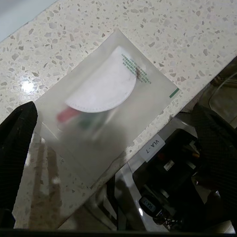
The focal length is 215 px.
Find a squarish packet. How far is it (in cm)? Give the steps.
Location: (104, 98)
Endpoints: (55, 151), (147, 58)
Size in pixels = √((147 − 55)² + (151 − 58)²) = 131 px
Real size ≈ 9.9 cm
Distance from the camera = focal length × real size ÷ size in pixels = 215 × 9.9 ÷ 131 = 16.2 cm
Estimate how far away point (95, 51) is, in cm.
16.4
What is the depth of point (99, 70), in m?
0.162
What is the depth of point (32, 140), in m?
0.150
